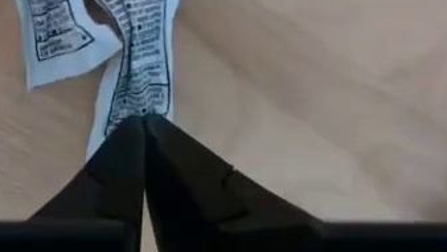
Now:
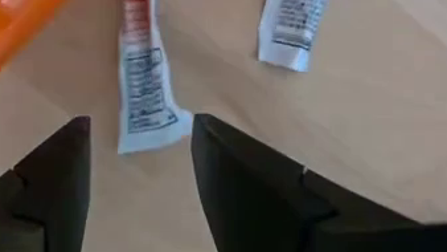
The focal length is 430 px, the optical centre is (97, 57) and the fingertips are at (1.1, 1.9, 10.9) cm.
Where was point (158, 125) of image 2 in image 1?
[73, 48]
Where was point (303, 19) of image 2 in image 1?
out of view
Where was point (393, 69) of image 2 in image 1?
out of view
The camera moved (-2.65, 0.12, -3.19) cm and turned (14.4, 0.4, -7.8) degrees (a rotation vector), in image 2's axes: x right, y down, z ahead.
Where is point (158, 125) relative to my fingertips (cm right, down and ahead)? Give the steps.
Same point in image 1: (73, 48)
Lens distortion: small
With the camera's turn undone = (73, 48) rotated by (-14.4, -0.4, 7.8) degrees = (63, 154)
Shift in x = 63 - 158 = -95 px
Pixels from centre = 63 - 97 = -34 px
Depth = (focal length * move right - pixels from centre * move ahead) / shift = (430 * (-2.65) - (-34) * (-3.19)) / (-95) = (-1139.5 - 108.46) / (-95) = -1247.96 / (-95) = 13.1 cm
Right of the camera = (x - centre x) * depth / focal length = (158 - 97) * 13.1 / 430 = 1.9 cm
Down from the camera = (y - centre y) * depth / focal length = (125 - 57) * 13.1 / 430 = 2.1 cm
Offset = (right, down, depth) - fingertips = (1.9, 2.1, 13.1) - (1.1, 1.9, 10.9) = (0.8, 0.2, 2.2) cm
Would closing now pinch that exact spot? no
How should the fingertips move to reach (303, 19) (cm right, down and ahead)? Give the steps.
Same point in image 1: out of view, so can't triangulate
Estimated depth: about 12.7 cm
Right of the camera = (x - centre x) * depth / focal length = (303 - 97) * 12.7 / 430 = 6.1 cm
Down from the camera = (y - centre y) * depth / focal length = (19 - 57) * 12.7 / 430 = -1.1 cm
Offset = (right, down, depth) - fingertips = (6.1, -1.1, 12.7) - (1.1, 1.9, 10.9) = (5.0, -3.0, 1.8) cm
Would closing now pinch that exact spot? no
